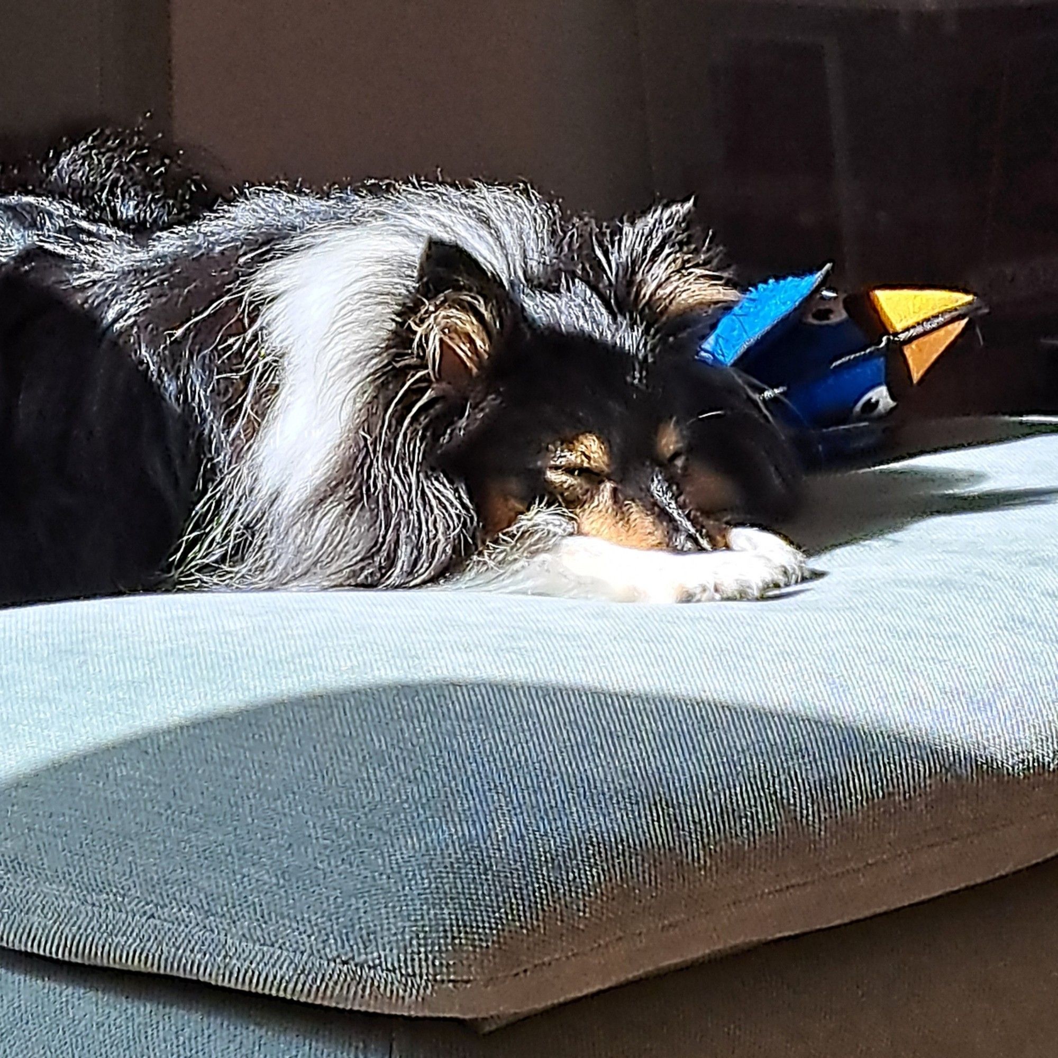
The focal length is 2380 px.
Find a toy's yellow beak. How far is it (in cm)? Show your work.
Position in the image: (923, 321)
Opposite edges: (882, 324), (984, 310)
Apparent size = sqrt((984 - 882)^2 + (324 - 310)^2) = 103 px
Actual size ≈ 6.5 cm
Distance = focal length * actual size / apparent size = 2380 * 6.5 / 103 = 150.2 cm
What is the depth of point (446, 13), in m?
1.671
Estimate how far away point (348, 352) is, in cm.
132.3
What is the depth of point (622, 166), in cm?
174.1
